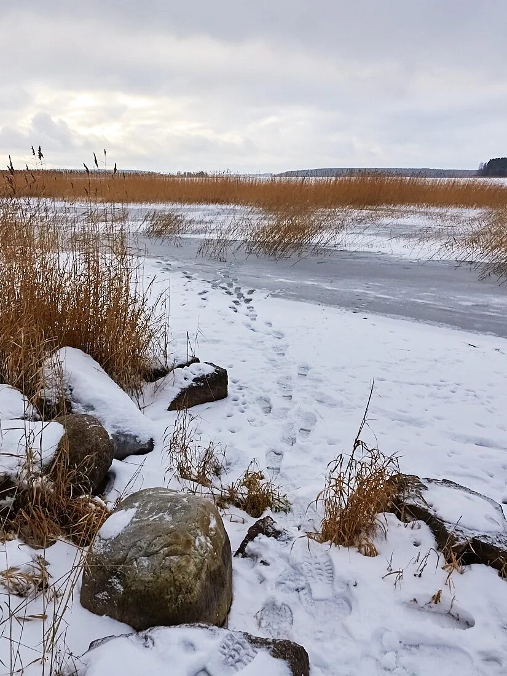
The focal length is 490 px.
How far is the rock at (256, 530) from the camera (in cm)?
236.5
